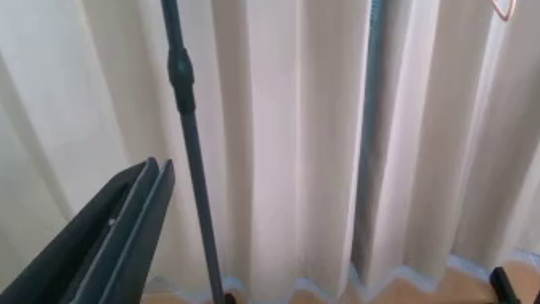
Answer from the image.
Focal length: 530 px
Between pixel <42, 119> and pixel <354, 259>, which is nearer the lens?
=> Pixel <42, 119>, I think.
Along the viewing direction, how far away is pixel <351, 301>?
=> Somewhere near 141.5 centimeters.
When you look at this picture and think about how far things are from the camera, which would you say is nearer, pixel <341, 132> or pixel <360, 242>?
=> That would be pixel <341, 132>.
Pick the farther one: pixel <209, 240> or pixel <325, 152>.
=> I think pixel <325, 152>.
